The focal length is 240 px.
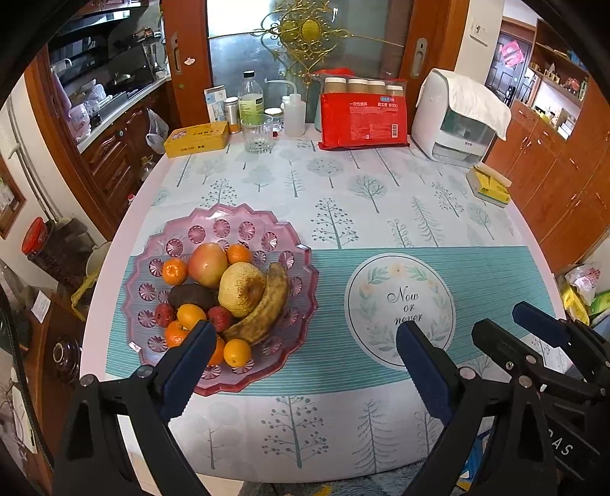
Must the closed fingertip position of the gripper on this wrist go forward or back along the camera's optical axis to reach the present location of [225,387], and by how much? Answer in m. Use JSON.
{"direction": "forward", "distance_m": 0.080}

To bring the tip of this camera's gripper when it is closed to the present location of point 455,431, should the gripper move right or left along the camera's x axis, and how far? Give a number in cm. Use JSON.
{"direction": "right", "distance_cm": 4.3}

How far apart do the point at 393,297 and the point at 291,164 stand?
1.262 ft

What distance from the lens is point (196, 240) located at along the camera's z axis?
0.352 metres

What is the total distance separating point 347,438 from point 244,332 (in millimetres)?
197

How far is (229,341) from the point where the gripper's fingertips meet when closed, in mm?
157

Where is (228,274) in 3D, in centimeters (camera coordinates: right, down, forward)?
(-9.4, 2.0, 28.6)

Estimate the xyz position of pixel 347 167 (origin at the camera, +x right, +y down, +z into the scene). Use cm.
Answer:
(10.8, -22.5, 54.2)

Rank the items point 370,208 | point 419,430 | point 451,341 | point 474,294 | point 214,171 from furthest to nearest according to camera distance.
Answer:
point 214,171
point 370,208
point 474,294
point 451,341
point 419,430

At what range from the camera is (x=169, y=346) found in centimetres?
24.6

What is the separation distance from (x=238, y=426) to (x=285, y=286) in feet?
0.659

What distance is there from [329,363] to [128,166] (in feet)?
5.582

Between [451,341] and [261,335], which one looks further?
[451,341]

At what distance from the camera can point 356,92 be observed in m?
0.486

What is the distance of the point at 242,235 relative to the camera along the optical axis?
36.1 cm

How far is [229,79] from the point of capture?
0.549 meters

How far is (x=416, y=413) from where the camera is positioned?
0.828 ft

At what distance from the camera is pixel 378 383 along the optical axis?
280 millimetres

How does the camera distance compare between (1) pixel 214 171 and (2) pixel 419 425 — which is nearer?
(2) pixel 419 425

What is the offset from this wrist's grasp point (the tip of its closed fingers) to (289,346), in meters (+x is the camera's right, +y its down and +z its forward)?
(-0.015, 0.060, 0.112)

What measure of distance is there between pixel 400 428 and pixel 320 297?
0.234 metres

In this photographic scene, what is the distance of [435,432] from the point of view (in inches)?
9.10

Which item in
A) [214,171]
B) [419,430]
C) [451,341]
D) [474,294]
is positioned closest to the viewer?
[419,430]

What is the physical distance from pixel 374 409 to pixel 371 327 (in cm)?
12.3

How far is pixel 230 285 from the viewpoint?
0.912ft

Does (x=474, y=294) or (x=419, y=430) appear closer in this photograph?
(x=419, y=430)

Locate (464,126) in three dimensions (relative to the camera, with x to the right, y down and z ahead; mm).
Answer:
(478, -394, 490)
